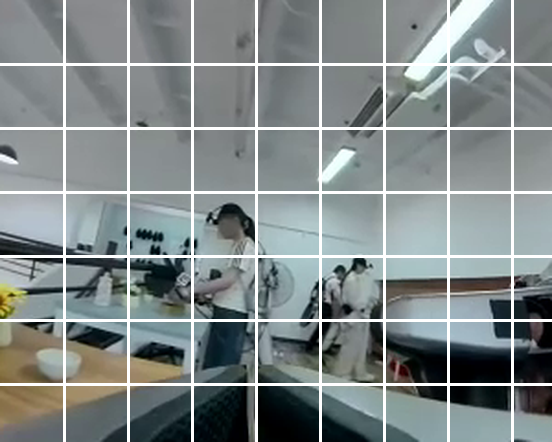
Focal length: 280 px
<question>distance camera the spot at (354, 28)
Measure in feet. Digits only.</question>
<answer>7.6</answer>
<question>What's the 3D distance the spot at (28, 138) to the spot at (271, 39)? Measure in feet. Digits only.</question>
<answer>17.7</answer>
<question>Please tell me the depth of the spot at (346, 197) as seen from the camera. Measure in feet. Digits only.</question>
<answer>17.6</answer>
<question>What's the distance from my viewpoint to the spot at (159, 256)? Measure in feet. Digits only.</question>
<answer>18.9</answer>
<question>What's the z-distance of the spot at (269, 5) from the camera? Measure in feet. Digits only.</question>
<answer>7.0</answer>
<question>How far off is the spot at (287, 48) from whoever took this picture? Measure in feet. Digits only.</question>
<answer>8.9</answer>
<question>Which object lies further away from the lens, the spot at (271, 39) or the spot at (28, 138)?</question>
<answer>spot at (28, 138)</answer>
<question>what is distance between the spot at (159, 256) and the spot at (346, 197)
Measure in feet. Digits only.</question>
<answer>13.7</answer>
